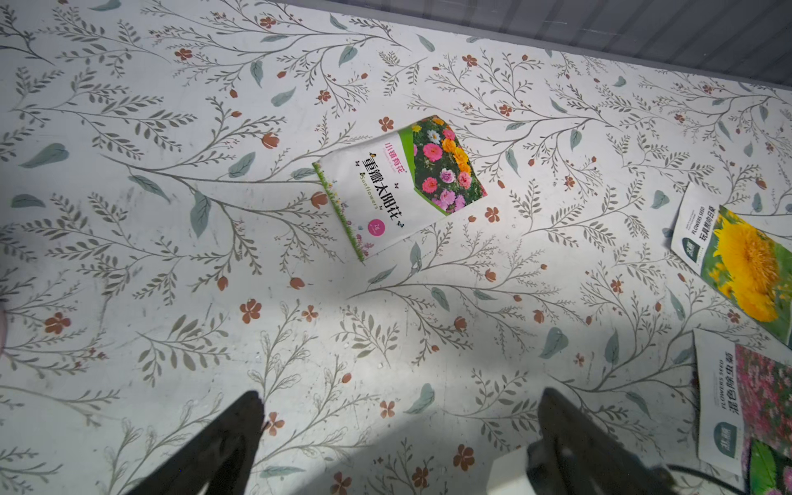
| shift to point the jaws at the sunflower packet at 397,181 | right: 2 mm, up: 18 mm |
| TCP to the sunflower packet at 397,181 along tool axis | 211 mm |
